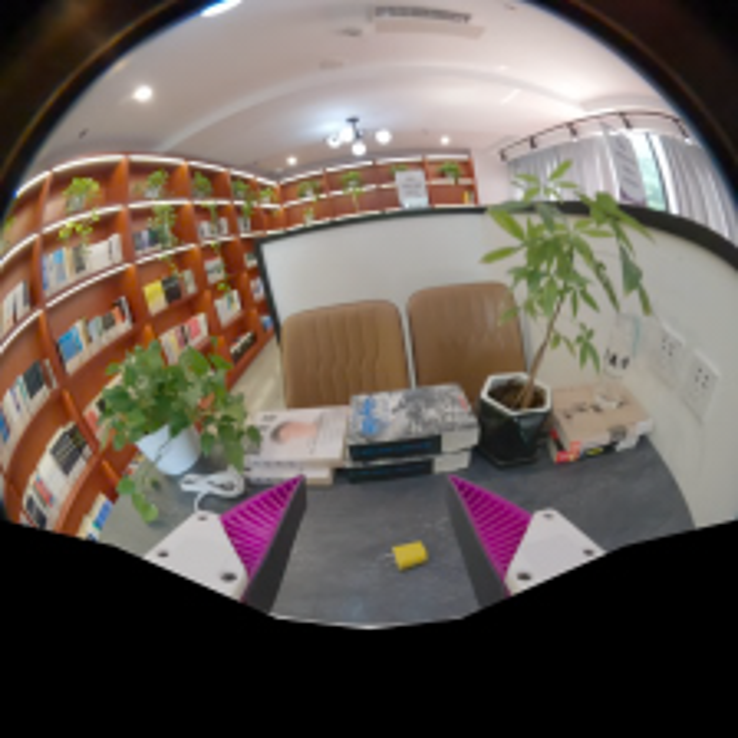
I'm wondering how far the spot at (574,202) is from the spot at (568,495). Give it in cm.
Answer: 64.6 centimetres.
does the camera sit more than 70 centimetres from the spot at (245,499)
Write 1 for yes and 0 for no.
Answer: 0
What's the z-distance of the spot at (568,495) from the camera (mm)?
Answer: 334 millimetres.
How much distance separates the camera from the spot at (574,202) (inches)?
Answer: 18.5 inches.
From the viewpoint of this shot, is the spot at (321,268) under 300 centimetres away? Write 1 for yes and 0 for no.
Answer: 1
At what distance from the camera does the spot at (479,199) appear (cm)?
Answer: 376.9 centimetres.
